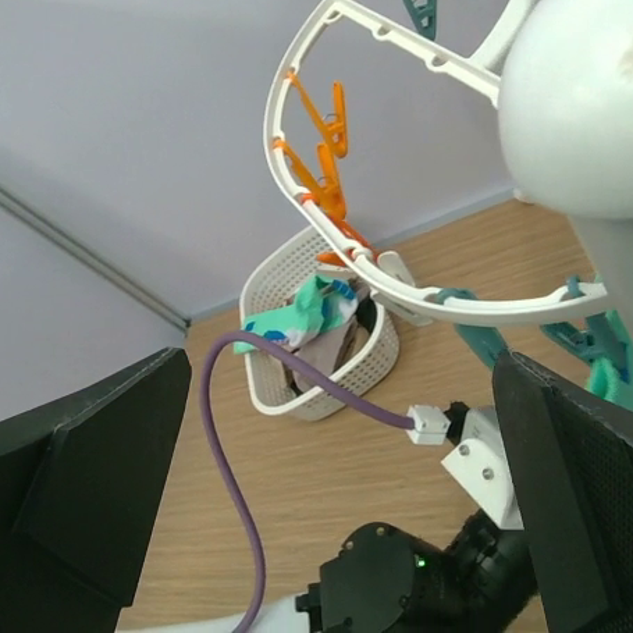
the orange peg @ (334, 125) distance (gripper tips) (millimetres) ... 308
